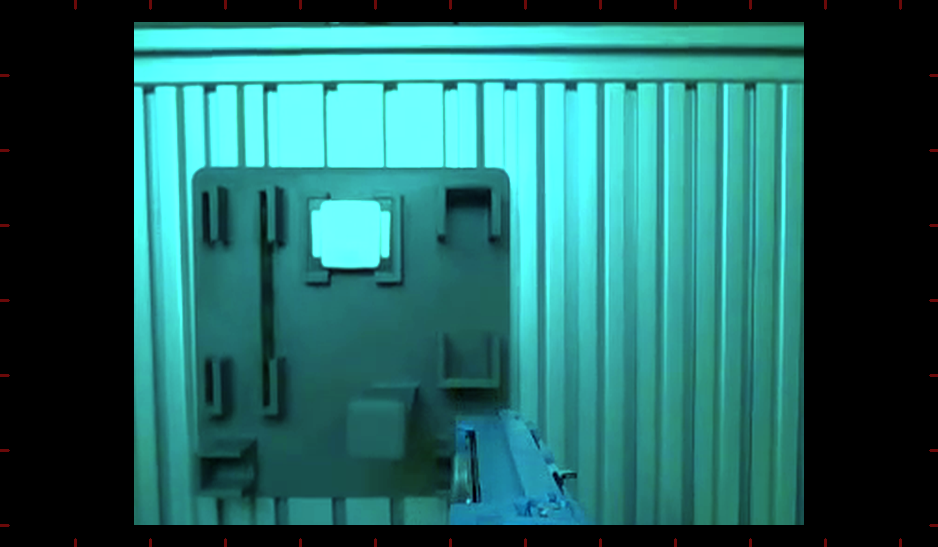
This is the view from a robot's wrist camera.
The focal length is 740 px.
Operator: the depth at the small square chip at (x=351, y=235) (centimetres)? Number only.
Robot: 47.7
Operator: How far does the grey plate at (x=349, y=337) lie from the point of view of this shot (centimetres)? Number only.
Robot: 48.2
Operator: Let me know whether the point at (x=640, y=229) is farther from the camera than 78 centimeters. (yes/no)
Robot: no
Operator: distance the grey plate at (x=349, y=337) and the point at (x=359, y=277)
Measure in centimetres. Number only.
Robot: 4.0
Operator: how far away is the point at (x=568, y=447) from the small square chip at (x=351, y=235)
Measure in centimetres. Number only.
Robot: 20.2
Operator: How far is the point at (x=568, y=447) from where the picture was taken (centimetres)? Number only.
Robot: 49.1
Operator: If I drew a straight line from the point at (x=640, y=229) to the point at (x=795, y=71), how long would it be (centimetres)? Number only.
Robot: 15.1
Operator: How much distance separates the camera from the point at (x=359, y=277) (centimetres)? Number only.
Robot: 48.4
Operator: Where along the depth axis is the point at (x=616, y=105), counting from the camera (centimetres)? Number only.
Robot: 51.4
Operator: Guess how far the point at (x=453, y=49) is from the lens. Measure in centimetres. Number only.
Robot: 50.9
